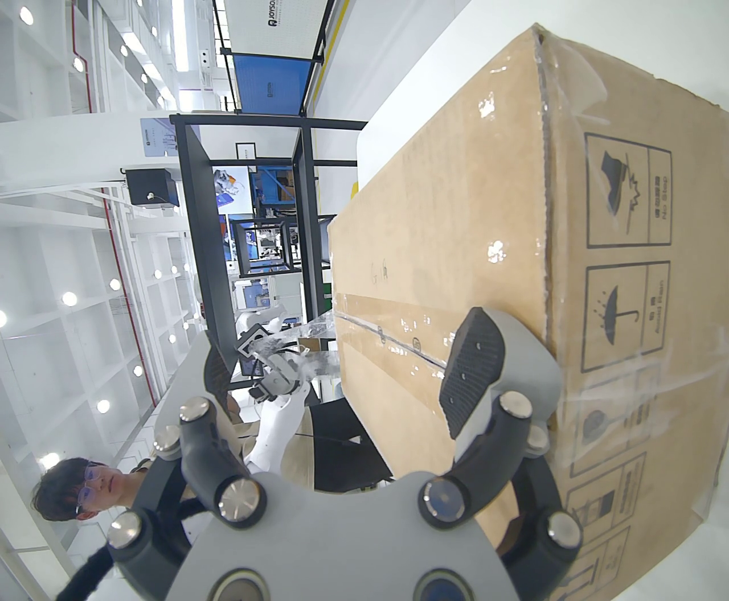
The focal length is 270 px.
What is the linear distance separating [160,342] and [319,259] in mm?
5100

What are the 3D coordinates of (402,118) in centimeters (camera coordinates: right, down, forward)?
(8.0, -32.6, 46.1)

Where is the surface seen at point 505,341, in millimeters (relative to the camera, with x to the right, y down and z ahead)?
(45, 11, 82)

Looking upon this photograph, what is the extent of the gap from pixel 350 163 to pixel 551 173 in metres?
1.253

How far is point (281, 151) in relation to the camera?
140.47 inches

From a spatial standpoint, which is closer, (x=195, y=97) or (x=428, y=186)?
(x=428, y=186)

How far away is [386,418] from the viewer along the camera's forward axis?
24.1 centimetres

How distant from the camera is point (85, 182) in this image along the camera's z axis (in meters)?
2.770

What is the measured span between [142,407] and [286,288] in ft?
10.508

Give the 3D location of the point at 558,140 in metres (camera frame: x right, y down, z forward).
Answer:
(0.058, -0.047, 0.073)

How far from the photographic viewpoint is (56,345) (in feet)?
10.197

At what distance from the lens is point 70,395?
10.554ft

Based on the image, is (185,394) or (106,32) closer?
(185,394)

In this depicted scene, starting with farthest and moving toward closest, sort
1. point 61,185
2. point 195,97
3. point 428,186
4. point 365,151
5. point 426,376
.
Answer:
point 195,97
point 61,185
point 365,151
point 426,376
point 428,186

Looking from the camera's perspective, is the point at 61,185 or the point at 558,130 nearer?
the point at 558,130

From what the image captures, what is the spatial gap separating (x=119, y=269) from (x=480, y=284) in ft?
18.117

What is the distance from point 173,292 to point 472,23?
6.123m

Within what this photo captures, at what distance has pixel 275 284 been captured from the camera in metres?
3.746

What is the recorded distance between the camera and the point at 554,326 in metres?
0.082

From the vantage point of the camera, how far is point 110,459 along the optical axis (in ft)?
12.064

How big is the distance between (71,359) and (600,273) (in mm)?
4912

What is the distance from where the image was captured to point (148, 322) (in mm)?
4365

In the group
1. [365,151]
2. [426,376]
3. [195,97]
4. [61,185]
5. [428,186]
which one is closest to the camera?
[428,186]
